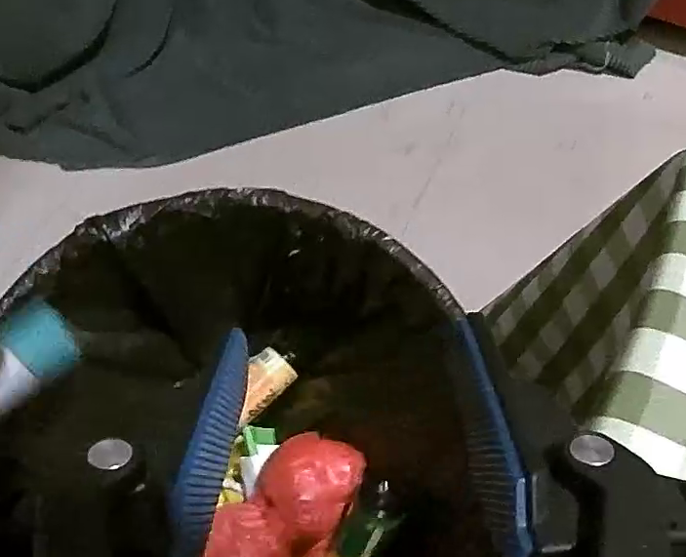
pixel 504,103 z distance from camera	105.7 centimeters
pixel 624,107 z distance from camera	103.1 centimeters
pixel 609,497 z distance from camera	7.0 centimeters
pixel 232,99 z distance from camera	111.3 centimeters
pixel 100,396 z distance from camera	27.5 centimeters
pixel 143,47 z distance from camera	119.3 centimeters
